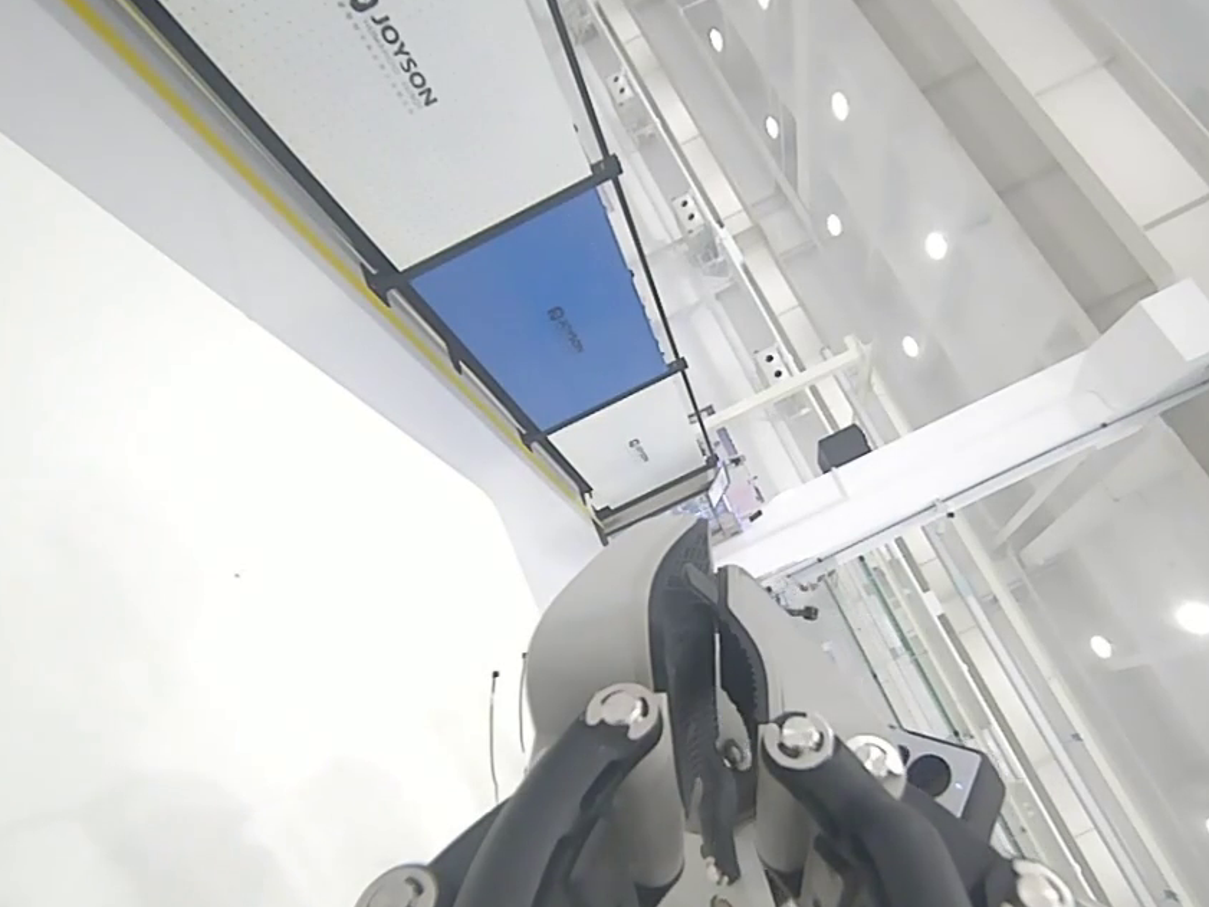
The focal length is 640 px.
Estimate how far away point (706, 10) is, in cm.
513.0
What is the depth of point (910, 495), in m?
3.033
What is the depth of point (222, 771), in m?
0.269
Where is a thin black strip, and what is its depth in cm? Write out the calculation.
Pixel: (604, 168)
Endpoints: (373, 288), (619, 166)
Span in the image = sqrt((619 - 373)^2 + (288 - 166)^2) = 275 px
True span ≈ 83.8 cm
Distance from the camera = focal length * true span / span in the image = 640 * 83.8 / 275 = 195.0 cm
